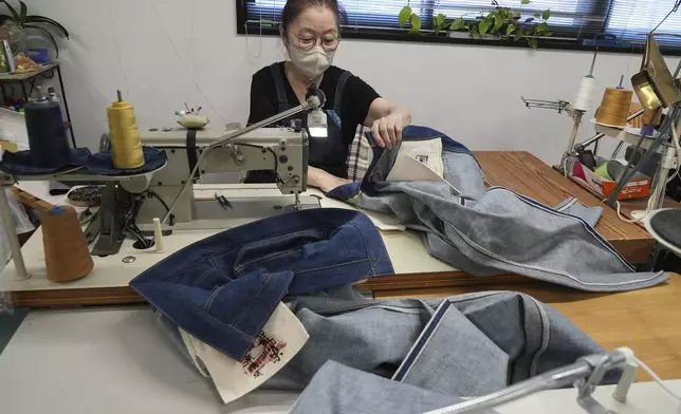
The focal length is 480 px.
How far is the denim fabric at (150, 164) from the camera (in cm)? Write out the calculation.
Opposite edges: (85, 167), (167, 156)
Physical span ~ 17.0 cm
Span in the image = sqrt((167 - 85)**2 + (167 - 156)**2) = 83 px
Distance = focal length * physical span / span in the image = 480 * 17.0 / 83 = 98.3 cm
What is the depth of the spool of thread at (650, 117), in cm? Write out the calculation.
Opposite edges: (640, 117), (661, 117)
Physical span ~ 6.4 cm
Span in the image = 661 - 640 = 21 px
Distance = focal length * physical span / span in the image = 480 * 6.4 / 21 = 146.3 cm
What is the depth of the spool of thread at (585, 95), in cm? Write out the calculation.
Opposite edges: (590, 75), (579, 110)
Physical span ~ 14.1 cm
Span in the image = sqrt((590 - 579)**2 + (110 - 75)**2) = 37 px
Distance = focal length * physical span / span in the image = 480 * 14.1 / 37 = 182.9 cm
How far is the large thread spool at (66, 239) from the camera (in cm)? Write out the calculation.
Opposite edges: (62, 206), (71, 281)
Physical span ~ 15.1 cm
Span in the image = sqrt((71 - 62)**2 + (281 - 206)**2) = 76 px
Distance = focal length * physical span / span in the image = 480 * 15.1 / 76 = 95.4 cm
